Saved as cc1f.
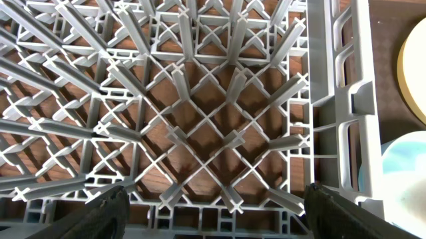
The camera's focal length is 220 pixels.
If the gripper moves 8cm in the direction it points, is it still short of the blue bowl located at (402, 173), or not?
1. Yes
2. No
1. Yes
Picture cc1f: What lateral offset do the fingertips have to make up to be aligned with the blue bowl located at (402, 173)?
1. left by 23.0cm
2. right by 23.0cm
2. right by 23.0cm
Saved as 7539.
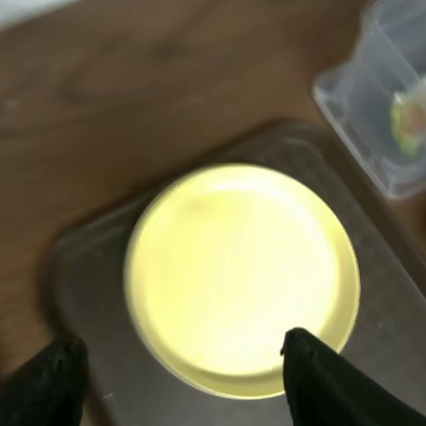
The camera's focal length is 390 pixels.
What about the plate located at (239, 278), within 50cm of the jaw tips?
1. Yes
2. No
1. Yes
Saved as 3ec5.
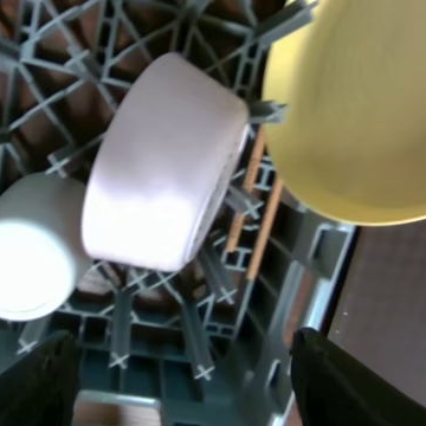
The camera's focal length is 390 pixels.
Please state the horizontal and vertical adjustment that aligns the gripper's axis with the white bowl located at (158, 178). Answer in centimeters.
left by 0.8cm and up by 1.3cm
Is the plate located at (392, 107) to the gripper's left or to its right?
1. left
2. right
2. right
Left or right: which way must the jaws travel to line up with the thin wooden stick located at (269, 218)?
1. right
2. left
1. right
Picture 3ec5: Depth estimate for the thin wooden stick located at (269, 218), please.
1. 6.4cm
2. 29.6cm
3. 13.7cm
2. 29.6cm
